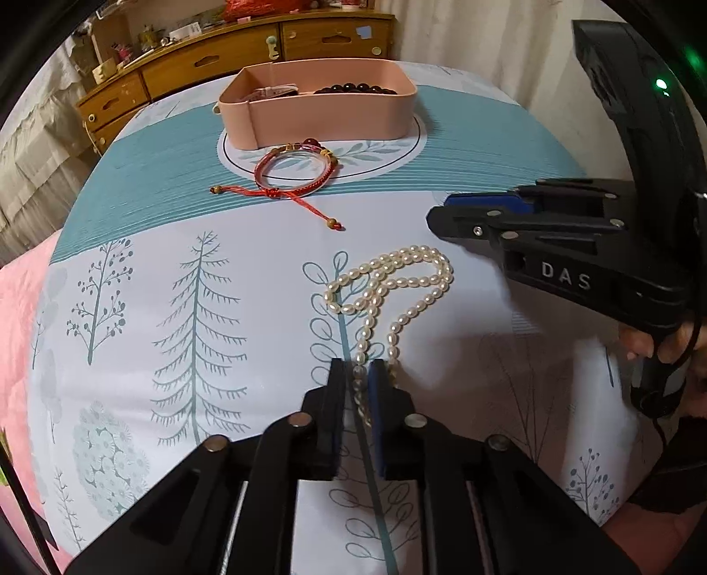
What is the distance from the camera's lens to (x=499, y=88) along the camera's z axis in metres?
0.331

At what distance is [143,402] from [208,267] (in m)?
0.093

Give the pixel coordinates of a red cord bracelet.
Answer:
[294, 173]

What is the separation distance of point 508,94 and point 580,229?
1.498ft

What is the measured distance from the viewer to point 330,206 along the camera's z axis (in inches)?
6.78

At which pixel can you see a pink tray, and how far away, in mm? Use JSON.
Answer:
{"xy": [318, 111], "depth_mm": 176}

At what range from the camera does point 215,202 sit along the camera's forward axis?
174 mm

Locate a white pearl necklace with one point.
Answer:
(389, 283)

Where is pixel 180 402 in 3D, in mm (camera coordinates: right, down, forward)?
(-92, 55, 117)

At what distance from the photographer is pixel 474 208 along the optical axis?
0.417 ft

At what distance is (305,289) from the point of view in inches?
5.76

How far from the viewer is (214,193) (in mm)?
178

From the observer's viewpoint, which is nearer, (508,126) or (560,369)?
(560,369)

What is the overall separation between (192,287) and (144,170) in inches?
7.23

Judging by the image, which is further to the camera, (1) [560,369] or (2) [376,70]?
(2) [376,70]

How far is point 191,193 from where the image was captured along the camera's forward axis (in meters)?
0.179

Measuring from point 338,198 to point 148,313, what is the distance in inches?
5.81

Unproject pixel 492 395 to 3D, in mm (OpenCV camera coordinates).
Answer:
(74, 51, 124)

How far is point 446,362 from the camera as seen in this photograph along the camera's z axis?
13.2 cm

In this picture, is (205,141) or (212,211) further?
(205,141)
